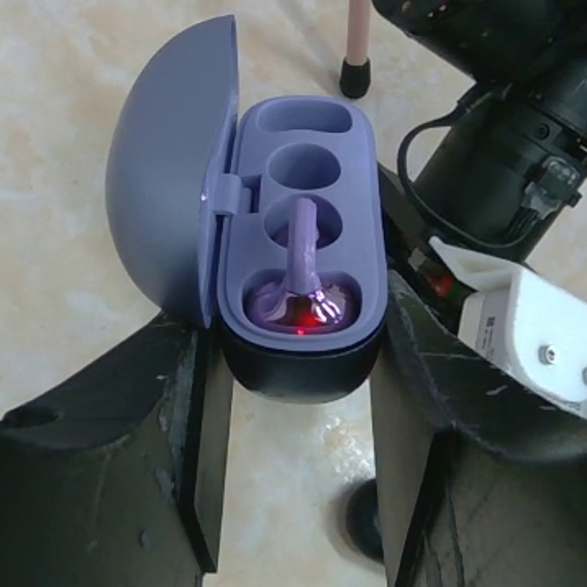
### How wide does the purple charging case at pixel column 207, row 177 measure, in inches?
~2.1 inches

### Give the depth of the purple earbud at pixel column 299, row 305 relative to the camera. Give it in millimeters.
~105 millimeters

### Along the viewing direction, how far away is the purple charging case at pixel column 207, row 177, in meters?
~0.102 meters

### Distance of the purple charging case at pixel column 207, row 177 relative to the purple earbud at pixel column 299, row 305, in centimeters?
~2.3 centimeters

